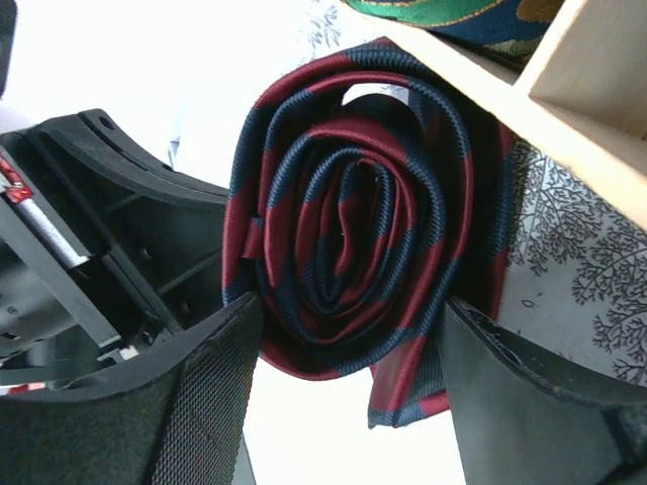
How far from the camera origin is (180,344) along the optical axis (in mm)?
97

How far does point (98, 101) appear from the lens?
563mm

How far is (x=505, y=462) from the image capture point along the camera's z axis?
0.080m

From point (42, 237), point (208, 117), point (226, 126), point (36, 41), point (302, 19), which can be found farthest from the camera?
point (36, 41)

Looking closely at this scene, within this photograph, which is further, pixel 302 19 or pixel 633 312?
pixel 302 19

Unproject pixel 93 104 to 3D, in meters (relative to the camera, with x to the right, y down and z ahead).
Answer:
(-0.286, -0.172, 0.563)

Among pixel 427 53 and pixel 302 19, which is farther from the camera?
pixel 302 19

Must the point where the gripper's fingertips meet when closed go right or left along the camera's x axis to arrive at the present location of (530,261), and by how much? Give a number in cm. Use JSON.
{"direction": "right", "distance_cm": 5.4}

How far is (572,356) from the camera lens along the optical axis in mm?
115

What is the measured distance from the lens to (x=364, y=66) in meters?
0.122

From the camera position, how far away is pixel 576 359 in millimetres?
114

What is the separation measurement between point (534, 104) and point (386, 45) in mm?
57

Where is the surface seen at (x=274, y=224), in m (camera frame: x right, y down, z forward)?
(-0.015, -0.005, 0.135)

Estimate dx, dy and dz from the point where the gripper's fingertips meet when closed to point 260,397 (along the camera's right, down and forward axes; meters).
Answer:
(-0.053, 0.088, 0.157)

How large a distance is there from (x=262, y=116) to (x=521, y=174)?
0.267ft

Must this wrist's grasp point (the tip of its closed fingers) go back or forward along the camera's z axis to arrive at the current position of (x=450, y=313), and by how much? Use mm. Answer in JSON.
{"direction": "back", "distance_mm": 25}

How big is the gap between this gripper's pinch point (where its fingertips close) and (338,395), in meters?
0.090

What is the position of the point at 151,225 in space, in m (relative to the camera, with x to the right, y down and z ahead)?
(-0.072, -0.007, 0.188)

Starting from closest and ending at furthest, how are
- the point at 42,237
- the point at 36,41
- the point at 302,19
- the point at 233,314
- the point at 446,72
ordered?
the point at 446,72, the point at 233,314, the point at 42,237, the point at 302,19, the point at 36,41

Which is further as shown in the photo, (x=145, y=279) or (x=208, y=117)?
(x=208, y=117)

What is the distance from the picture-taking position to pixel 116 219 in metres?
0.181

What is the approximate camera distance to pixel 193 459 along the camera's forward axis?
0.284 ft

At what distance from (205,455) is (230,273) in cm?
6.1

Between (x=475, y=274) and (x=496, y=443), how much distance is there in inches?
2.37

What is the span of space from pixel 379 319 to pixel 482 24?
8.5 centimetres

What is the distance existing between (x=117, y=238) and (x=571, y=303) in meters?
0.163

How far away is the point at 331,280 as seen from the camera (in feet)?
0.470
